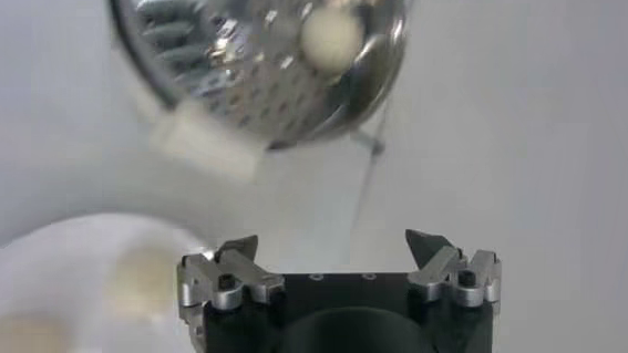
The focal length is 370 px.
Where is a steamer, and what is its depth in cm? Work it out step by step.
Position in the image: (204, 68)
Edges: (123, 48), (404, 48)
Size in the image = 404 - 123 = 281 px
True size: about 28.3 cm
Depth = focal length * true size / size in the image = 370 * 28.3 / 281 = 37.3 cm
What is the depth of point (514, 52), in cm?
51.3
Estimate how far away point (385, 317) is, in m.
0.137
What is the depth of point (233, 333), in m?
0.133
